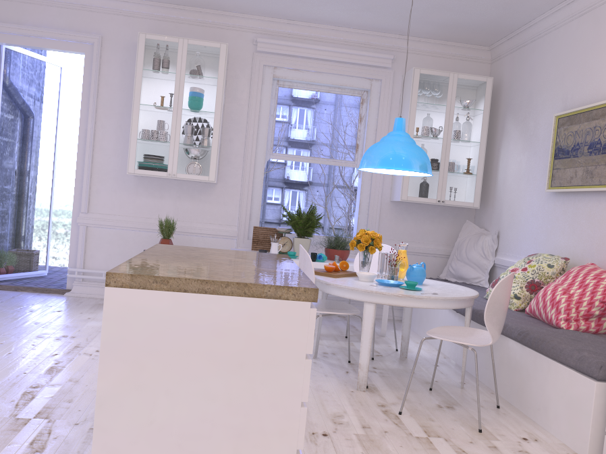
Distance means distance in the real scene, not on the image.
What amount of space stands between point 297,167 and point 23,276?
4.41 metres

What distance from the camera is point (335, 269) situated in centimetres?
423

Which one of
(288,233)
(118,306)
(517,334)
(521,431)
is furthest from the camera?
(288,233)

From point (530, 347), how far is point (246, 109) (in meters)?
3.71

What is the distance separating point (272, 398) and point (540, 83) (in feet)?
14.3

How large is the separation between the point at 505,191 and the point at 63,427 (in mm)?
4422

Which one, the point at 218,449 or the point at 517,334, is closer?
the point at 218,449

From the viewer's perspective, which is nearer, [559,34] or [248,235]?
[559,34]

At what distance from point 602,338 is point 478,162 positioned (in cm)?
280

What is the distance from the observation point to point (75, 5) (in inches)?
229

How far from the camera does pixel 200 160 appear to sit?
18.5 ft

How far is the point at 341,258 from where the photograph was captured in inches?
216

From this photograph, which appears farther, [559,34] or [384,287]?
[559,34]

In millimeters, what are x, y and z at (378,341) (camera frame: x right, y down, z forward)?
(655, 983, 5143)

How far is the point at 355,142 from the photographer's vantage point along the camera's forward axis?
6.35m

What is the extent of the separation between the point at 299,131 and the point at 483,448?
407cm

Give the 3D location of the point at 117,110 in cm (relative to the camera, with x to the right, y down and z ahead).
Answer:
(-183, -115, 592)

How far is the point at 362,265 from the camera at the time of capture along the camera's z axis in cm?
432

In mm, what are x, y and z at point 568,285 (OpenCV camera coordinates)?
(1716, 379, 3840)

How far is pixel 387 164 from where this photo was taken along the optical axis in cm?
422

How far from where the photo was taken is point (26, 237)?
6.57 metres

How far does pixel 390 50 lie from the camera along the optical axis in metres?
6.19

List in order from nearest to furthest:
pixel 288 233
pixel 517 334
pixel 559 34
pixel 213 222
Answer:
pixel 517 334
pixel 559 34
pixel 288 233
pixel 213 222
